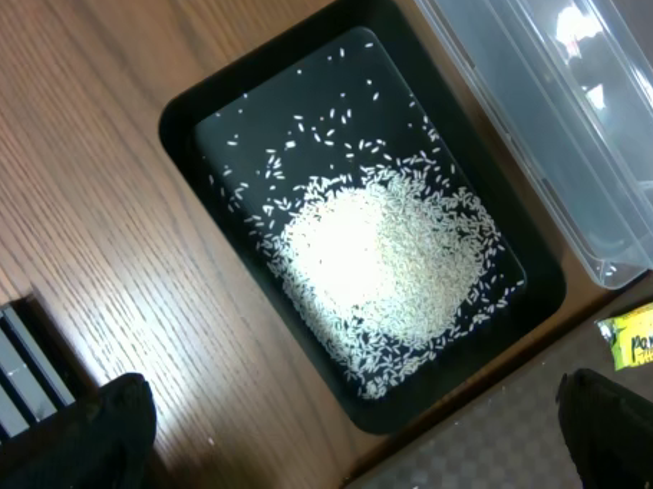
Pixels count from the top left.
**Question:** Project the fingertip-to-black tray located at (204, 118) vector onto the approach axis: how long is it, in centimeters? Reply in plain English.
**Answer:** To be level with the black tray, the gripper must still advance 26.7cm.

**Question:** Is the black tray positioned to the left or right of the gripper in this frame? Reply in plain English.
**Answer:** With the gripper as reference, the black tray sits to the left.

